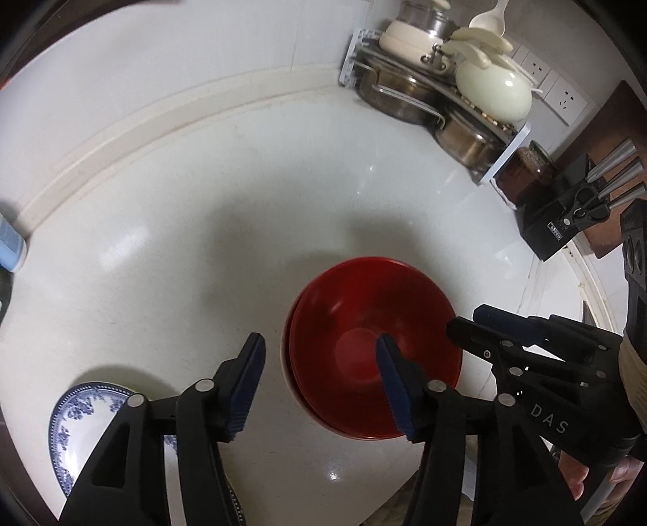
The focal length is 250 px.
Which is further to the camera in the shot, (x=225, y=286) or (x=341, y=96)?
(x=341, y=96)

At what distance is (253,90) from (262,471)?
0.53 meters

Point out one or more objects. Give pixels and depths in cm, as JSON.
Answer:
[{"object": "nested red bowls", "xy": [369, 347], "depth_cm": 18.6}]

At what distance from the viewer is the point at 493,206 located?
37.1cm

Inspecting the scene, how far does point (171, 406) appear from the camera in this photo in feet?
0.22

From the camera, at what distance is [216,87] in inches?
11.45

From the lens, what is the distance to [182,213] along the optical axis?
24.0cm

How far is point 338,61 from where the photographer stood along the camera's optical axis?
397 mm

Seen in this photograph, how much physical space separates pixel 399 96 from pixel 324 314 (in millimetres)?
421

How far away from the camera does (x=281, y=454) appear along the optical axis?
164 millimetres

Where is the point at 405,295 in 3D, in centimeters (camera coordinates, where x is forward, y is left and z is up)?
(17.8, -6.3, -1.5)

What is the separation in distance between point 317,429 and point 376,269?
0.14 metres

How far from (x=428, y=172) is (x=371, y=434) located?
1.261 feet

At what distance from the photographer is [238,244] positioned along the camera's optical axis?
0.24 metres

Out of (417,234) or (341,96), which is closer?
(417,234)

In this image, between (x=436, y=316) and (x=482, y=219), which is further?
(x=482, y=219)

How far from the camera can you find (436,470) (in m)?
0.04

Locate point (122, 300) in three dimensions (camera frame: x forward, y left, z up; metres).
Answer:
(0.188, 0.195, -0.025)
